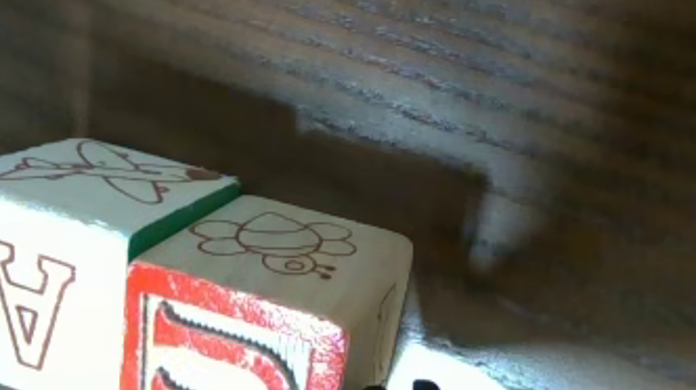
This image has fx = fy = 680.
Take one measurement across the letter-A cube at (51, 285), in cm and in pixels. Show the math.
True size ≈ 3.8 cm
Edge pixels: (12, 386), (106, 145)
Apparent size = √((106 - 12)² + (386 - 145)²) = 259 px
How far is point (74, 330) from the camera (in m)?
0.088
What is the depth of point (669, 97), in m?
0.089
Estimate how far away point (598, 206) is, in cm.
9.5
